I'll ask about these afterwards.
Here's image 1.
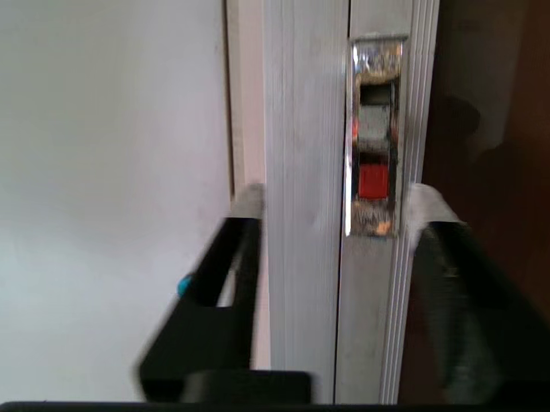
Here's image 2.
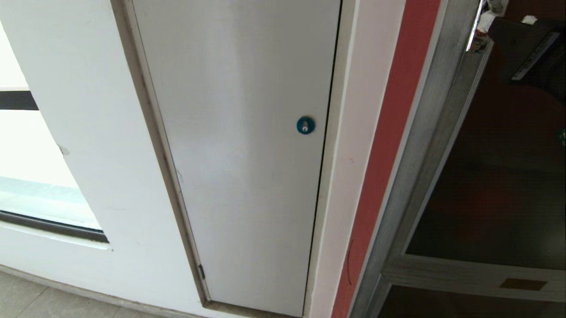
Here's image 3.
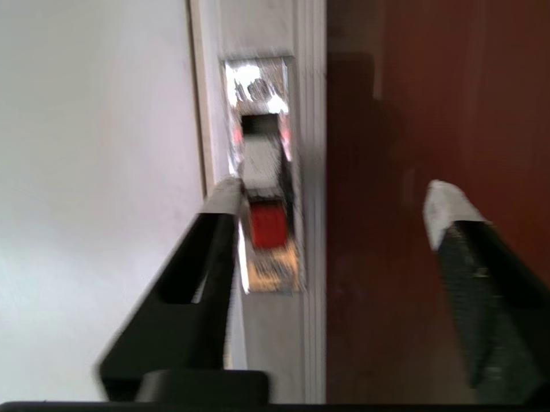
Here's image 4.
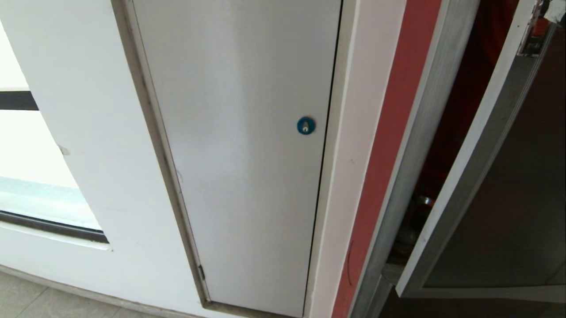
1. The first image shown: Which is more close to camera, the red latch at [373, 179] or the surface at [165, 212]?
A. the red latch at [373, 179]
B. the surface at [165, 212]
A
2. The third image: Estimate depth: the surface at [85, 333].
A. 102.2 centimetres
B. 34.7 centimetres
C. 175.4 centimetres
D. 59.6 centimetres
D
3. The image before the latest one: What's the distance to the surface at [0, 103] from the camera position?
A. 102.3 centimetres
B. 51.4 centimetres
B
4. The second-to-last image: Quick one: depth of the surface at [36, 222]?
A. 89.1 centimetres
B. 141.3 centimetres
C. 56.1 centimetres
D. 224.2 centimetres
C
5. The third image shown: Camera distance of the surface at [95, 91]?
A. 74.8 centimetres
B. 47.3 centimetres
B
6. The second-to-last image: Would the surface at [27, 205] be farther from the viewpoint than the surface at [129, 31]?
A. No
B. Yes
B
